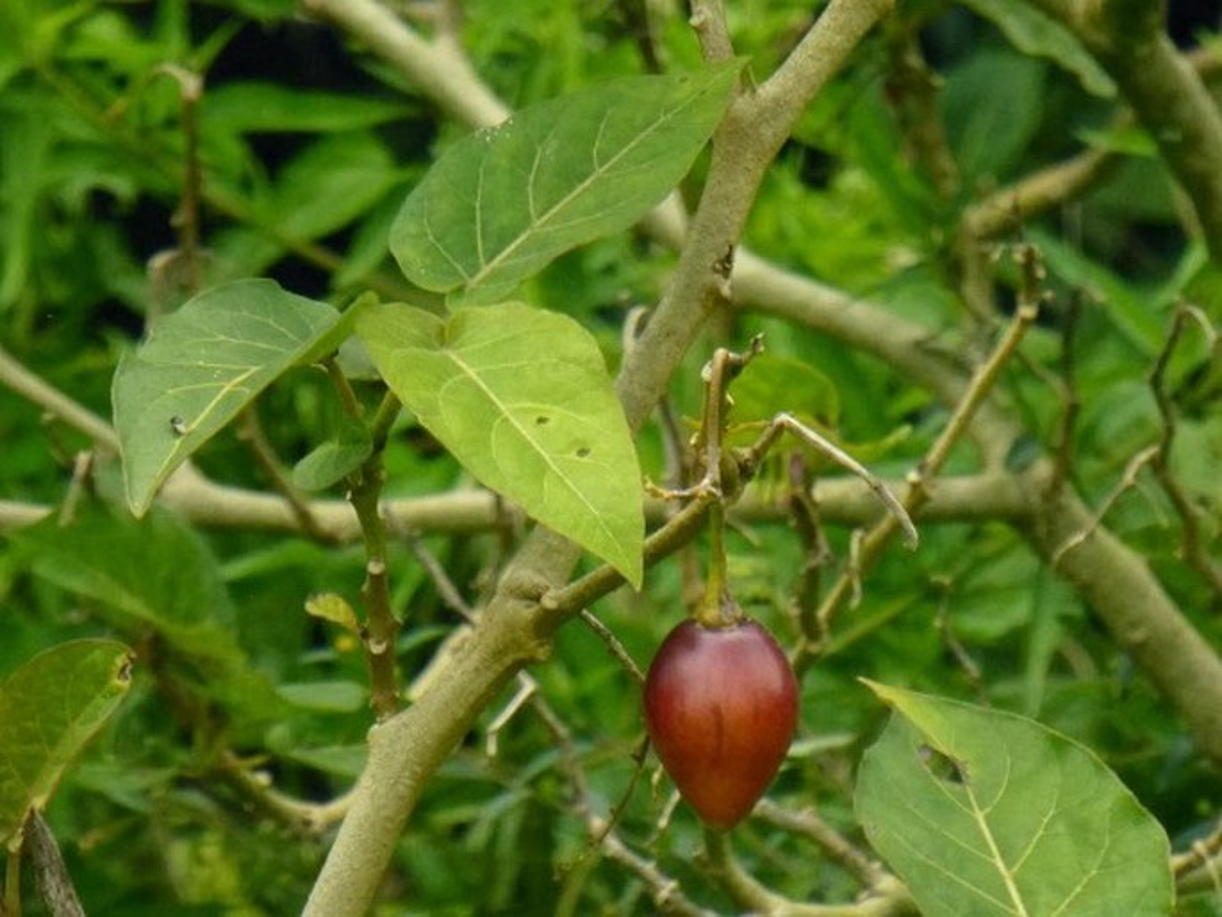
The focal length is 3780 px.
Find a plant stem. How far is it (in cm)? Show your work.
Pixel: (377, 568)
Edge pixels: (380, 718), (388, 393)
Size in the image = √((388 − 380)² + (718 − 393)²) = 325 px
True size ≈ 9.4 cm
Depth = focal length × true size / size in the image = 3780 × 9.4 / 325 = 109.3 cm
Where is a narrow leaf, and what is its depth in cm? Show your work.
Pixel: (555, 181)
Edge pixels: (402, 263), (737, 74)
Size in the image = √((737 − 402)² + (263 − 74)²) = 385 px
True size ≈ 11.4 cm
Depth = focal length × true size / size in the image = 3780 × 11.4 / 385 = 111.9 cm
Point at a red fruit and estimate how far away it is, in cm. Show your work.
Pixel: (721, 716)
Edge pixels: (718, 628), (723, 828)
Size in the image = √((723 − 718)² + (828 − 628)²) = 200 px
True size ≈ 5.8 cm
Depth = focal length × true size / size in the image = 3780 × 5.8 / 200 = 109.6 cm
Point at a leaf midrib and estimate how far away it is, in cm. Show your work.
Pixel: (566, 198)
Edge pixels: (468, 279), (701, 93)
Size in the image = √((701 − 468)² + (279 − 93)²) = 298 px
True size ≈ 8.8 cm
Depth = focal length × true size / size in the image = 3780 × 8.8 / 298 = 111.6 cm
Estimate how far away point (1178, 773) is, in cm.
163.5
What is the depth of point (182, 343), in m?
1.06
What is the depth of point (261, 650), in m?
1.80
